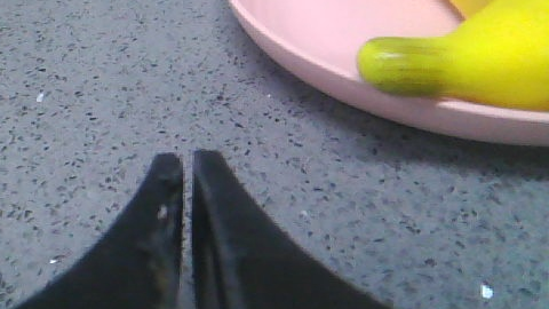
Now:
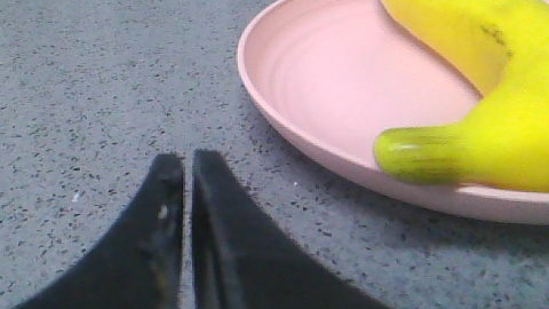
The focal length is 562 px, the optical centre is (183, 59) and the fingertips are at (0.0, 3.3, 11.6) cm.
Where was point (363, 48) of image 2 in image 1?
out of view
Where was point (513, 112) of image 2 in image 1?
[504, 28]
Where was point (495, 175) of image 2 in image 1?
[480, 90]
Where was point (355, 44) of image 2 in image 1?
out of view
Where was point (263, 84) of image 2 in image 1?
out of view
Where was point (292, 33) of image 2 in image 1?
out of view
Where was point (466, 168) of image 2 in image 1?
[451, 81]
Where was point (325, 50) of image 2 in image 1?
out of view
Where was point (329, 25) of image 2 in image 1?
out of view
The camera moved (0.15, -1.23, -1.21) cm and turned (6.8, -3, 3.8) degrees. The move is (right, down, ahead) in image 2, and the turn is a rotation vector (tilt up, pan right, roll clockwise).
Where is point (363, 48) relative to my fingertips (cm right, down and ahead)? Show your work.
Same point in image 1: out of view, so can't triangulate
Depth ≈ 30.7 cm
Right of the camera = (x - centre x) × depth / focal length = (363 - 183) × 30.7 / 562 = 9.8 cm
Down from the camera = (y - centre y) × depth / focal length = (48 - 59) × 30.7 / 562 = -0.6 cm
Offset = (right, down, depth) - fingertips = (9.8, -0.6, 30.7) - (0.0, 3.3, 11.6) = (9.8, -3.9, 19.1) cm
Between the fingers? no
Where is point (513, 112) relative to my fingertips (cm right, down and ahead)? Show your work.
Same point in image 1: (504, 28)
Lens distortion: small
With the camera's turn undone = (504, 28) rotated by (-6.8, 3, -3.8) degrees = (543, 72)
Parallax in y = 72 - 112 = -40 px
Pixels from centre = 72 - 59 = 13 px
Depth = (focal length × move down - pixels from centre × move ahead) / parallax = (562 × (-1.23) - 13 × (-1.21)) / (-40) = (-691.26 - (-15.73)) / (-40) = -675.53 / (-40) = 16.9 cm
Right of the camera = (x - centre x) × depth / focal length = (513 - 183) × 16.9 / 562 = 9.9 cm
Down from the camera = (y - centre y) × depth / focal length = (112 - 59) × 16.9 / 562 = 1.6 cm
Offset = (right, down, depth) - fingertips = (9.9, 1.6, 16.9) - (0.0, 3.3, 11.6) = (9.9, -1.7, 5.3) cm
Between the fingers? no
